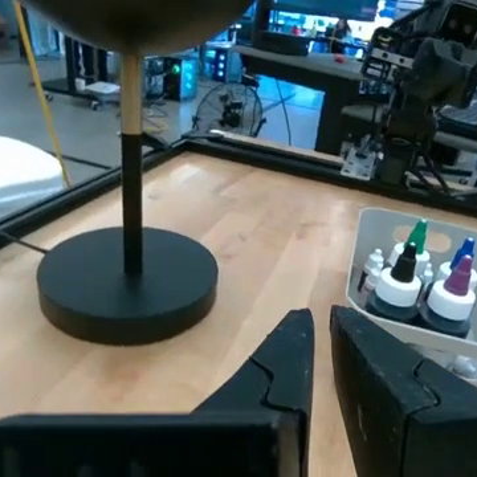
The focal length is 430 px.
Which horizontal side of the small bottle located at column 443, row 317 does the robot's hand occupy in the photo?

left

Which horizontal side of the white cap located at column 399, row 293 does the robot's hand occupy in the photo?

left

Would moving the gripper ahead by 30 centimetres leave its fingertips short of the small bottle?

nope

